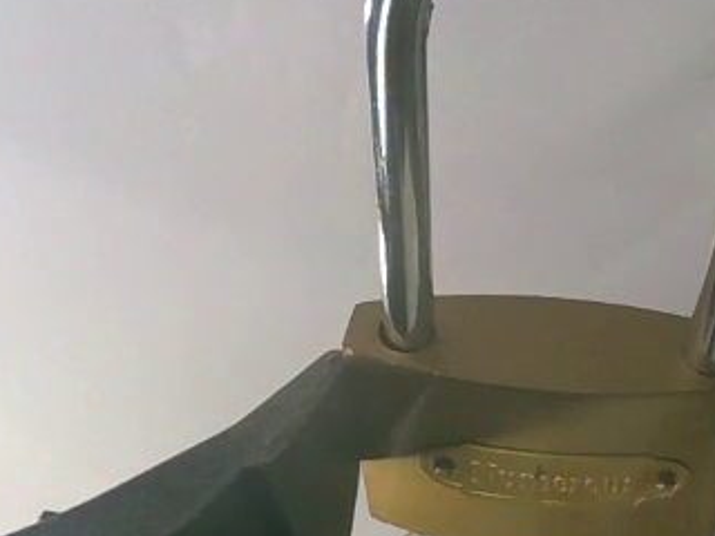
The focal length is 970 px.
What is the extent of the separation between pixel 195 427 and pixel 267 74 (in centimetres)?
27.9

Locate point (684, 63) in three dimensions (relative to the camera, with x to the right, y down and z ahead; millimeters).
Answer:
(262, -165, 742)

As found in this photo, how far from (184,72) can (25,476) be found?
0.326m

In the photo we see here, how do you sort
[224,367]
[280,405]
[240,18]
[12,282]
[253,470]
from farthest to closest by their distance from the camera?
1. [224,367]
2. [12,282]
3. [240,18]
4. [280,405]
5. [253,470]

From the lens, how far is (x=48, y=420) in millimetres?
773

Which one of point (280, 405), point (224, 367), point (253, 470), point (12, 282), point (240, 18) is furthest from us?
point (224, 367)

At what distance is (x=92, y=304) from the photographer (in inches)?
29.35

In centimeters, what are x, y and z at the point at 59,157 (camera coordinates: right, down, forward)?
(-19.3, -7.5, 70.4)

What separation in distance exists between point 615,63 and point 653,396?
0.655 metres

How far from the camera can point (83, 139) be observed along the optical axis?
2.304 feet

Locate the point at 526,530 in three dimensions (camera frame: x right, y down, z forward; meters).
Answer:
(0.026, 0.040, 0.146)

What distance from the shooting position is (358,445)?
0.135 meters

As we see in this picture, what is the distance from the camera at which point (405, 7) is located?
11.1 cm

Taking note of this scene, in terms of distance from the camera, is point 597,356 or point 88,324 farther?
point 88,324

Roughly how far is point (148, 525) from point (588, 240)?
2.399 ft

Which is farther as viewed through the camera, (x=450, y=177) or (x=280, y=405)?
(x=450, y=177)

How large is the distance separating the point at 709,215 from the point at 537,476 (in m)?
0.716

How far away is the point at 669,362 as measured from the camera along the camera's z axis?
0.129 metres

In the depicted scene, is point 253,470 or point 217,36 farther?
point 217,36

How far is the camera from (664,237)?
797 millimetres

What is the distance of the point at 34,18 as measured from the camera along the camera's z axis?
669mm

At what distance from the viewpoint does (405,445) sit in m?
0.140

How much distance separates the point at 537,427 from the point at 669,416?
0.71 inches
